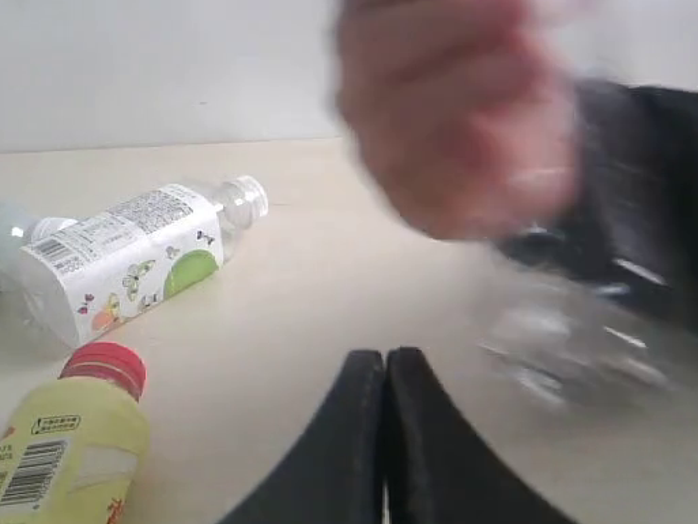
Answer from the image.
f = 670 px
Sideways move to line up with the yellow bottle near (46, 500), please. Estimate: 12.5 centimeters to the left.
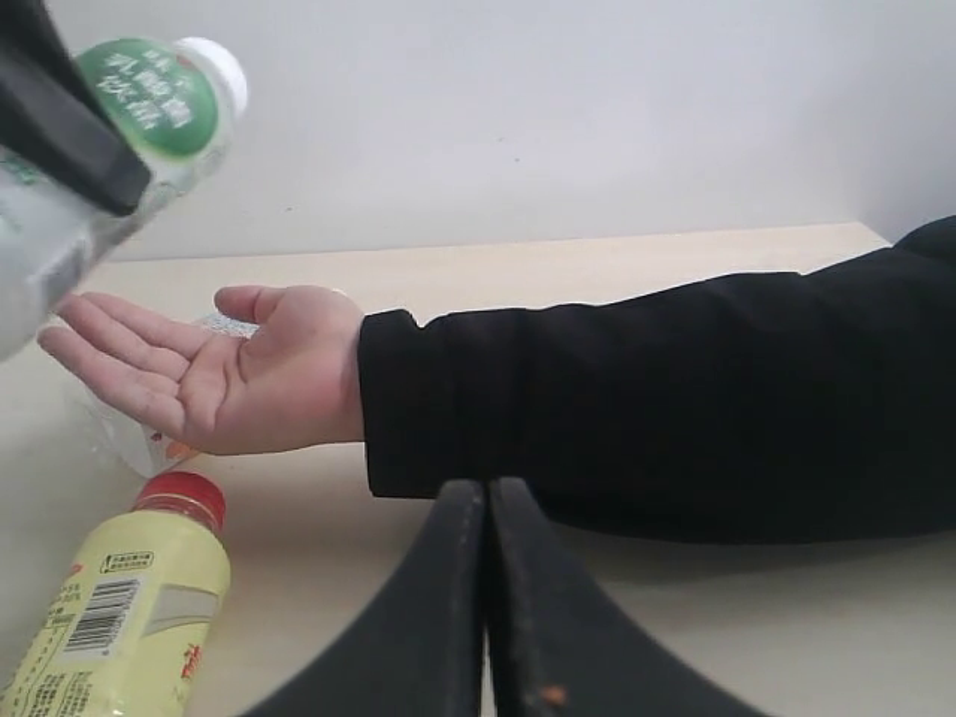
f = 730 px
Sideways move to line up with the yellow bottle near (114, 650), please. Estimate: 12.4 centimeters to the left.
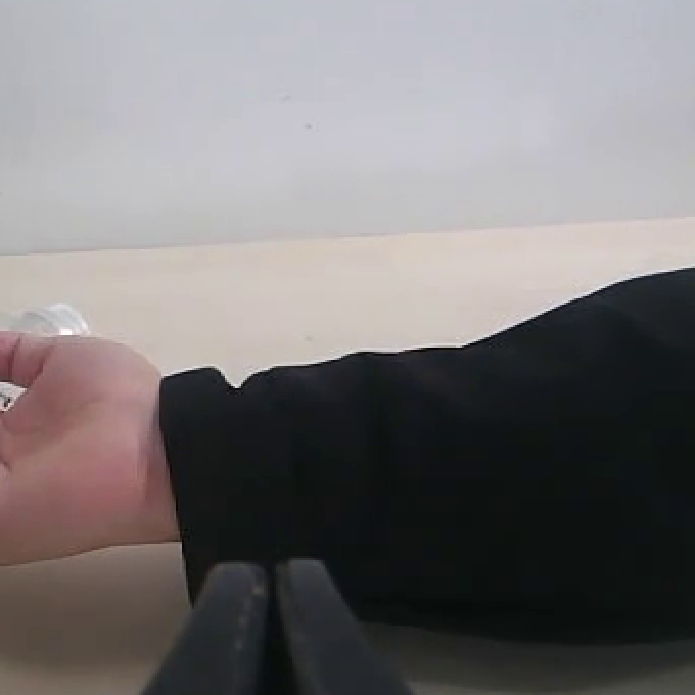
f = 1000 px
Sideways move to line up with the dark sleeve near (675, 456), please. Estimate: 12.2 centimeters to the right.
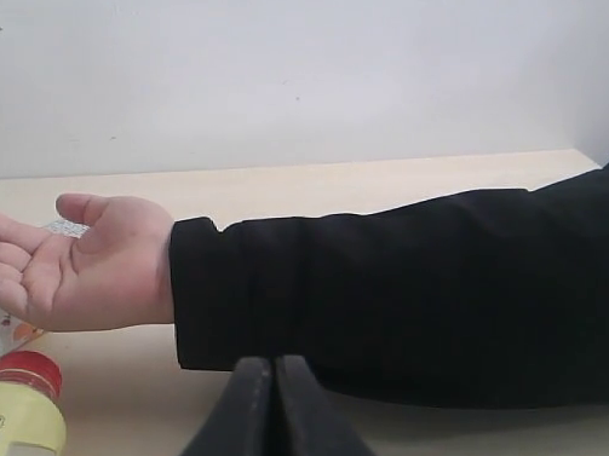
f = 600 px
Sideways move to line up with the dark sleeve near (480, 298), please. Estimate: 10.3 centimeters to the right.
